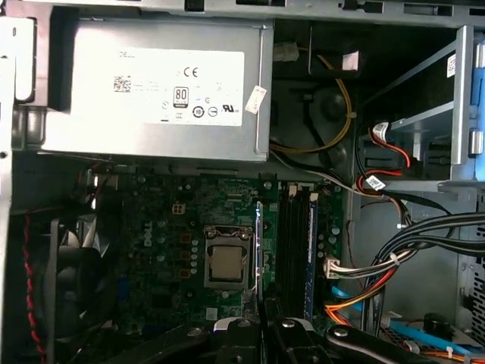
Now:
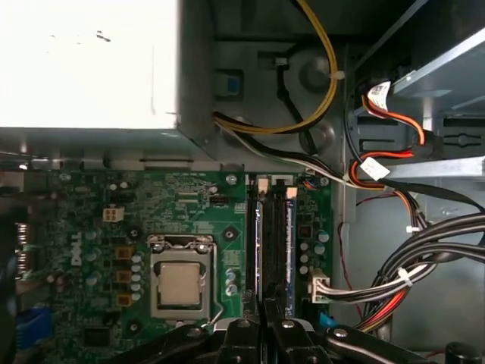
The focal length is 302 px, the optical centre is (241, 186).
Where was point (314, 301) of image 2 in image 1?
[328, 277]
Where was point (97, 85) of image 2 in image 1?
[224, 136]
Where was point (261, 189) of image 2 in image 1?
[291, 194]
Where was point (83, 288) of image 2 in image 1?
[152, 263]
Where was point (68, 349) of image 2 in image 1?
[139, 310]
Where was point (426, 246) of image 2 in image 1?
[410, 237]
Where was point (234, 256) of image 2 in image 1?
[267, 243]
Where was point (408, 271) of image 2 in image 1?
[396, 255]
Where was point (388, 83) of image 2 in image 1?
[387, 123]
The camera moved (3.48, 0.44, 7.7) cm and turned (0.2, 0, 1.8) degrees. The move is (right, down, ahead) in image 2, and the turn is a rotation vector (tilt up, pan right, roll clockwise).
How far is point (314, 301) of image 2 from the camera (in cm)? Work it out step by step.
Match in image 1: (328, 277)
Lens distortion: small
Without the rotation = (328, 277) rotated by (-0.2, 0, -1.8) degrees = (331, 275)
Disparity in y = 275 − 301 = -26 px
Pixels from centre = 275 − 186 = 89 px
Depth = (focal length × move down − pixels from centre × move ahead) / disparity = (302 × 0.44 − 89 × 7.7) / (-26) = (132.88 − 685.3) / (-26) = -552.42 / (-26) = 21.2 cm
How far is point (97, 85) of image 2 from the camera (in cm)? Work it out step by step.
Match in image 1: (224, 136)
Lens distortion: small
Without the rotation = (224, 136) rotated by (-0.2, 0, -1.8) degrees = (222, 138)
Disparity in x = 222 − 97 = 125 px
Pixels from centre = 222 − 241 = -19 px
Depth = (focal length × move right − pixels from centre × move ahead) / disparity = (302 × 3.48 − (-19) × 7.7) / 125 = (1050.96 − (-146.3)) / 125 = 1197.26 / 125 = 9.6 cm
